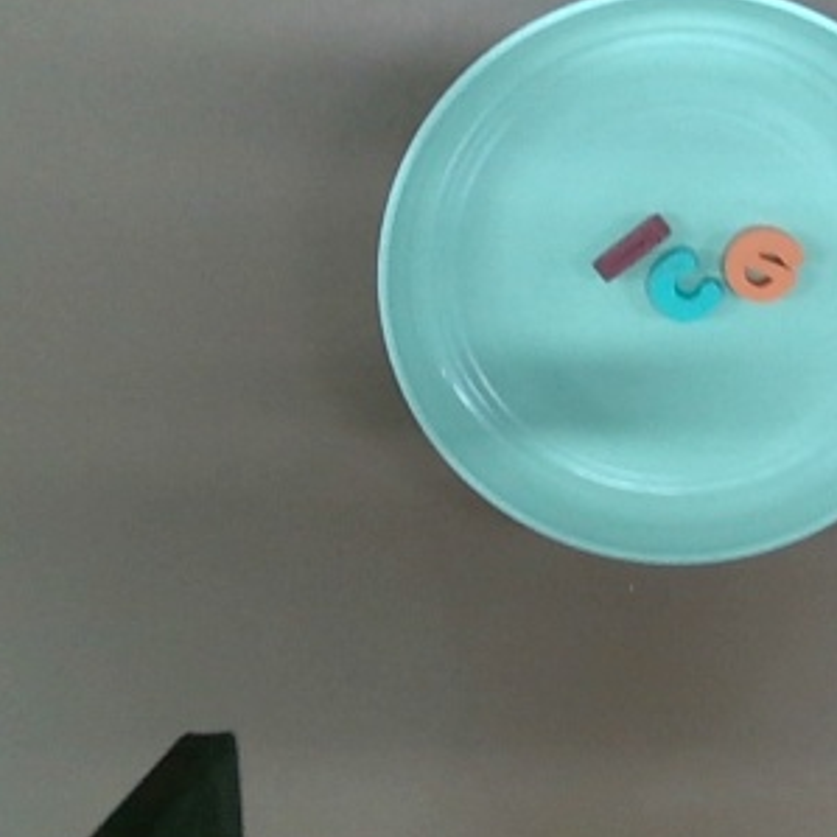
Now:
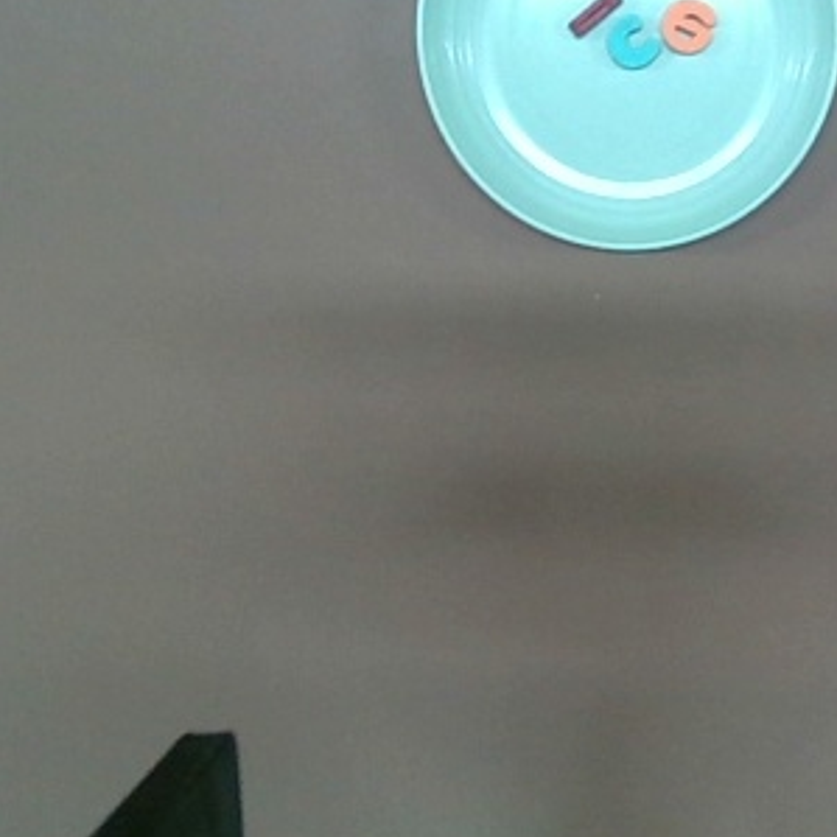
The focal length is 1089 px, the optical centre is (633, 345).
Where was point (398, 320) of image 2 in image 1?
[366, 625]
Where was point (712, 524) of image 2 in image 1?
out of view
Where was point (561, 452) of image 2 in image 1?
[582, 773]
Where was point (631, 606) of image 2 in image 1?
out of view
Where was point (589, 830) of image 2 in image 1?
out of view
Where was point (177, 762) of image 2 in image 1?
on the gripper
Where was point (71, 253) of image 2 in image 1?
out of view
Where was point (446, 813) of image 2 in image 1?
out of view
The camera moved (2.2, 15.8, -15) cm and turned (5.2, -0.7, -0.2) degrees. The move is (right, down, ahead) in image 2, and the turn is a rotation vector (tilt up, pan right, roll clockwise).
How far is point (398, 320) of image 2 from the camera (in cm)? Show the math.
Same point in image 1: (366, 625)
Lens distortion: small
Without the rotation = (366, 625) rotated by (-5.2, 0.7, 0.2) degrees = (372, 731)
Disparity in y = 731 − 320 = 411 px
Pixels from centre = 731 − 345 = 386 px
Depth = (focal length × move down − pixels from centre × move ahead) / disparity = (1089 × 15.8 − 386 × (-15)) / 411 = (17206.2 − (-5790)) / 411 = 22996.2 / 411 = 56.0 cm
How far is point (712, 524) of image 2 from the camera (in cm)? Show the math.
Same point in image 1: out of view, so can't triangulate
Depth ≈ 58.5 cm
